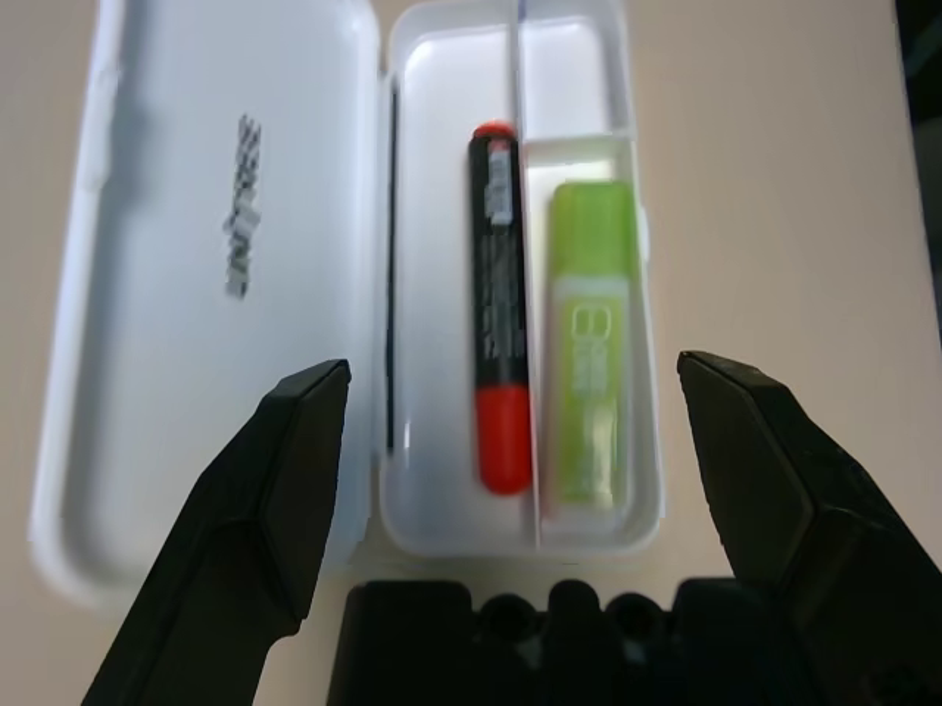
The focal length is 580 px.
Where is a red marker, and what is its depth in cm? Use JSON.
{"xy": [502, 374], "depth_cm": 18.2}
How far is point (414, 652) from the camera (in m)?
0.06
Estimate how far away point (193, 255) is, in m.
0.15
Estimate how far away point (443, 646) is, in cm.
5.9
